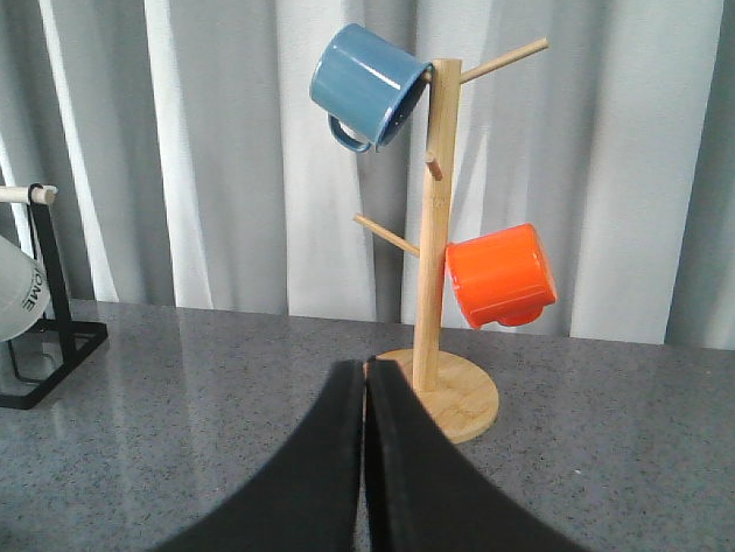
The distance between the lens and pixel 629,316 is 0.611m.
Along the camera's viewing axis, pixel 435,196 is 0.448m out.
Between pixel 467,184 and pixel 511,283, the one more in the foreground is pixel 511,283.
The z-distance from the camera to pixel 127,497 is 0.412m.
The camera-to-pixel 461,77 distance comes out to 0.408m.
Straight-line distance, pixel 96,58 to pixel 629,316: 0.624m.
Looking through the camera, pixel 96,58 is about 0.606m away.
